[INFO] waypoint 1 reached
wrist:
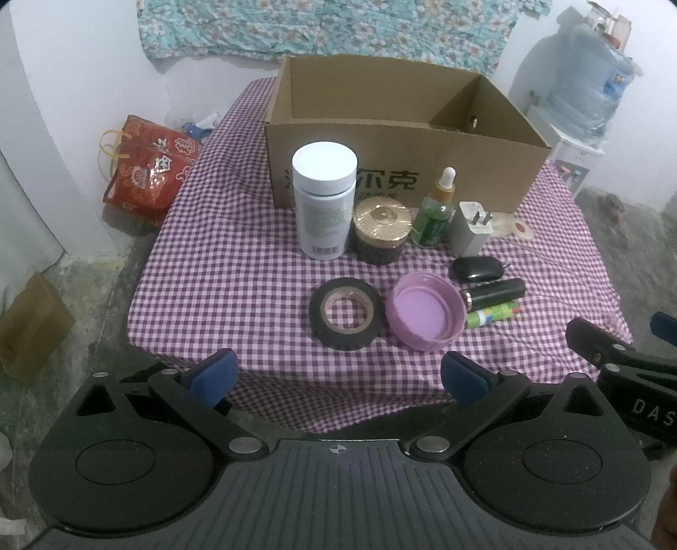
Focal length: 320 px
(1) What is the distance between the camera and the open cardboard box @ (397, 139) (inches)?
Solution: about 10.8 inches
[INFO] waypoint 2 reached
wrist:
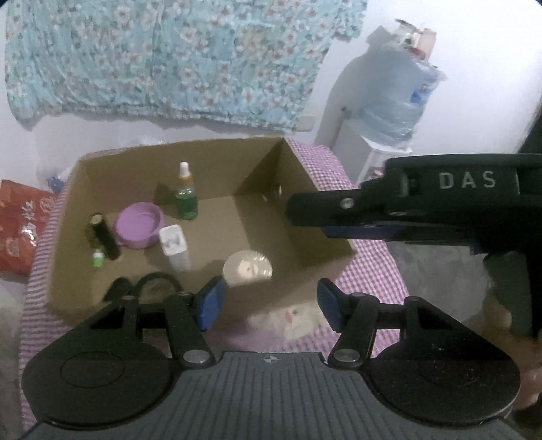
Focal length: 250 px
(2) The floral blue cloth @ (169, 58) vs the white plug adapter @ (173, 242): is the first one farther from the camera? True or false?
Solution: true
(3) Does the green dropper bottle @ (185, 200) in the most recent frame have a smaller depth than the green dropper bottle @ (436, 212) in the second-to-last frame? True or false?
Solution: false
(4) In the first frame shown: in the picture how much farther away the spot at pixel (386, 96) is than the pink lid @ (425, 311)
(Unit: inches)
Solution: about 5.8 inches
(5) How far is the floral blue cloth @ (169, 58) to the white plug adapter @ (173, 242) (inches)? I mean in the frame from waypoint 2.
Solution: about 28.6 inches
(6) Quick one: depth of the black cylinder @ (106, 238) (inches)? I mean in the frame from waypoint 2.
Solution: about 10.7 inches
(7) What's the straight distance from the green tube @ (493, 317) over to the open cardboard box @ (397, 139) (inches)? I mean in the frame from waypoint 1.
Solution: about 7.5 inches
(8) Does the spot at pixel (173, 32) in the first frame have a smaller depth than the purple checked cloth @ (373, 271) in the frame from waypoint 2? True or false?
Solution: false
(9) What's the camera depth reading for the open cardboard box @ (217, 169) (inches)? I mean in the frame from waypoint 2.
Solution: about 14.7 inches
